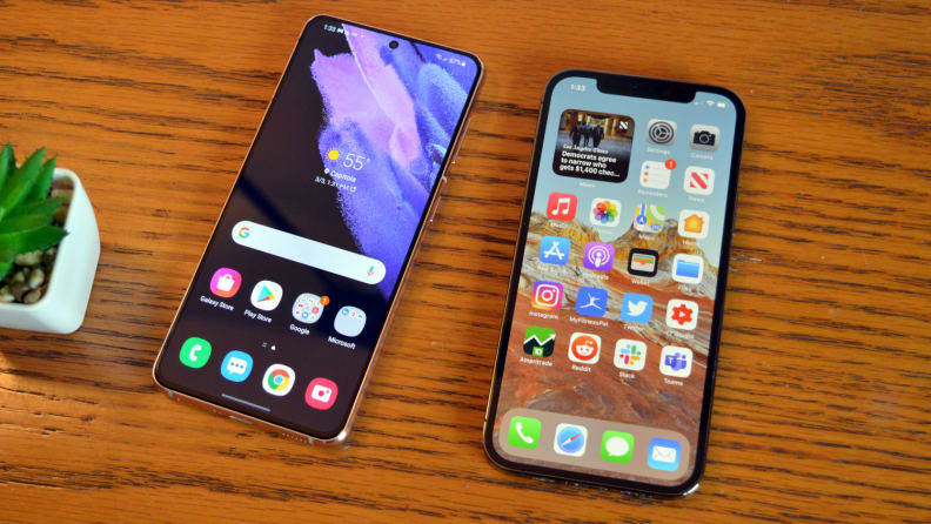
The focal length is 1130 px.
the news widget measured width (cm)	2.7
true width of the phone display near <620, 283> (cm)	7.4
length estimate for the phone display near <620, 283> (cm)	14.2
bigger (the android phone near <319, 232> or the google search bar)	android phone
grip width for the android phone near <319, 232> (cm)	6.9
